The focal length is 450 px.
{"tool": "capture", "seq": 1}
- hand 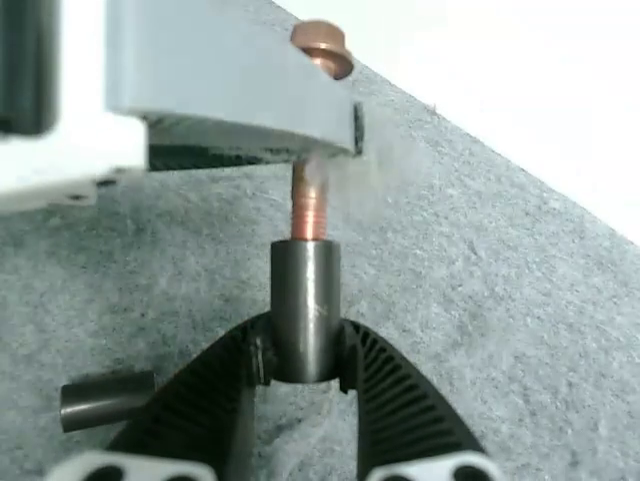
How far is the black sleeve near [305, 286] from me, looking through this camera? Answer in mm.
112
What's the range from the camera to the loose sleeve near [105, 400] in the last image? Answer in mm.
171
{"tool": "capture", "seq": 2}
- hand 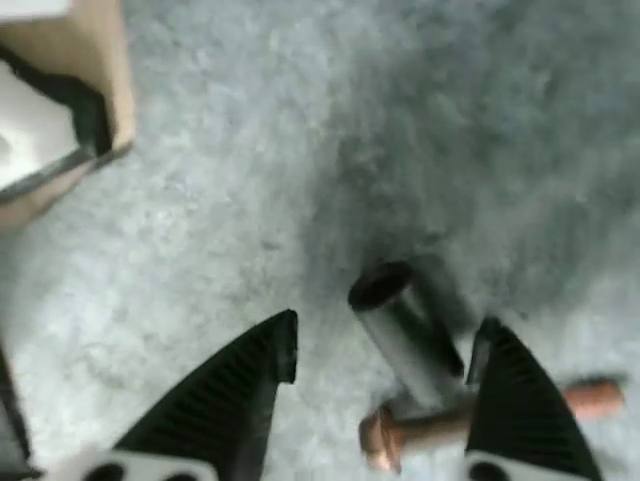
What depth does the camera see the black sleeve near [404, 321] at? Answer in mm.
116
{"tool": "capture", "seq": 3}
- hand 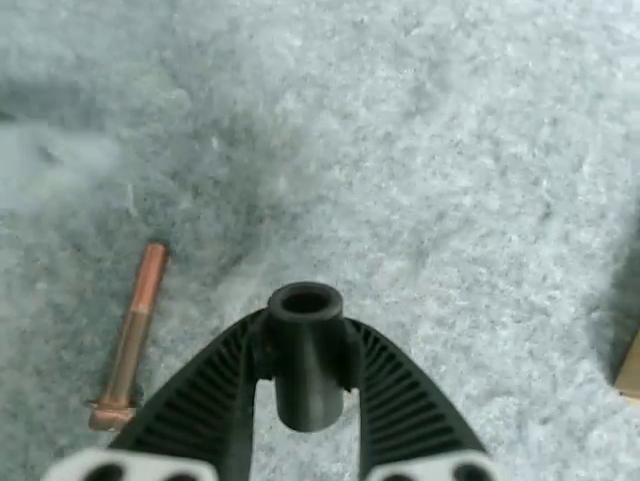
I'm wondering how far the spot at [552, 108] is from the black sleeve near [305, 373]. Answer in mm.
189
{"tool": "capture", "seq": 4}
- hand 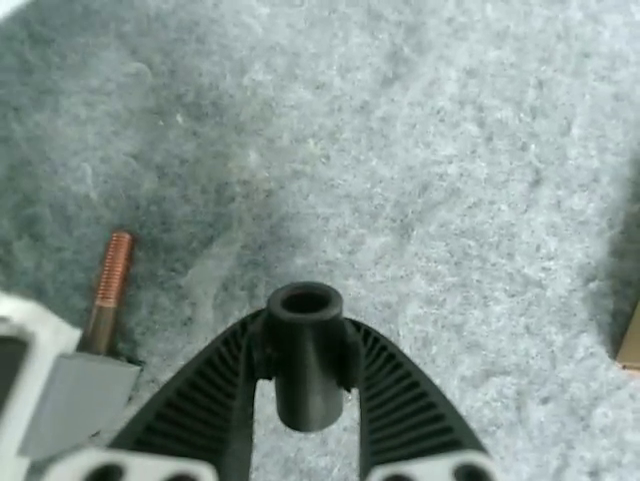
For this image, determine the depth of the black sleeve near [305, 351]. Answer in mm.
111
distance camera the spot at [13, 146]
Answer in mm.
180
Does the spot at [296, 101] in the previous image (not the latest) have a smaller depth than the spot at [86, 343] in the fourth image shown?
no
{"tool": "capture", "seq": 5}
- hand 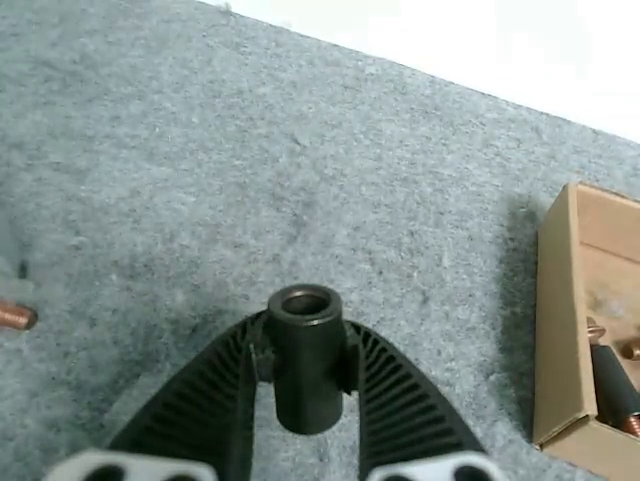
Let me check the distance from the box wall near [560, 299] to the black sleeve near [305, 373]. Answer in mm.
158
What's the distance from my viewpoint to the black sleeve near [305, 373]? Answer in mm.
115
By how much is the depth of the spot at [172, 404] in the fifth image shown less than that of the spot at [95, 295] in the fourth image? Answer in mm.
80
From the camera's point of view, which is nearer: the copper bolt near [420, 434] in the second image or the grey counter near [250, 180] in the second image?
grey counter
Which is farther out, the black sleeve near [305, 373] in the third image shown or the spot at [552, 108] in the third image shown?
spot at [552, 108] in the third image shown
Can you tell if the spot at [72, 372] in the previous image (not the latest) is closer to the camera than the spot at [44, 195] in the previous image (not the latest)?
yes
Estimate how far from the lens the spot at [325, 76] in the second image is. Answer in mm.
95
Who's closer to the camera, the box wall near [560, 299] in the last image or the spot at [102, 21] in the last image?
box wall near [560, 299] in the last image
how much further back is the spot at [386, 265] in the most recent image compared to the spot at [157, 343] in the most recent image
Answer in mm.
54
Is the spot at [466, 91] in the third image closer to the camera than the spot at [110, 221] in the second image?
no
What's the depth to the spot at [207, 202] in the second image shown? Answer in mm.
119
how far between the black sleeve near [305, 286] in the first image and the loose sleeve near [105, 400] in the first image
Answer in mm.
110
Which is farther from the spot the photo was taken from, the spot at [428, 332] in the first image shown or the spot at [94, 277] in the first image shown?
spot at [428, 332] in the first image shown
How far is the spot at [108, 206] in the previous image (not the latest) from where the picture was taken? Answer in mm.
179
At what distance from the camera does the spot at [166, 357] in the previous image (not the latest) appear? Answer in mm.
170
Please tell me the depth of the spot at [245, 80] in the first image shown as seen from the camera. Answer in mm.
65
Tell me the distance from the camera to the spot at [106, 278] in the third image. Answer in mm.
186
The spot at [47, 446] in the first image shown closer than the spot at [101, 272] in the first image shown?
yes
